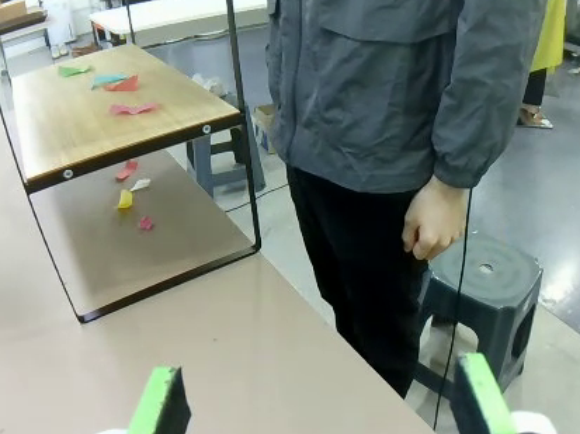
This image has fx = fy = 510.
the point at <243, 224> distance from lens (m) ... 2.138
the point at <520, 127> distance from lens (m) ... 2.725
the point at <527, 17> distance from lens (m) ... 0.465
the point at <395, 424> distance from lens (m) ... 0.358
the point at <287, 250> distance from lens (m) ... 1.937
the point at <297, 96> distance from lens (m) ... 0.703
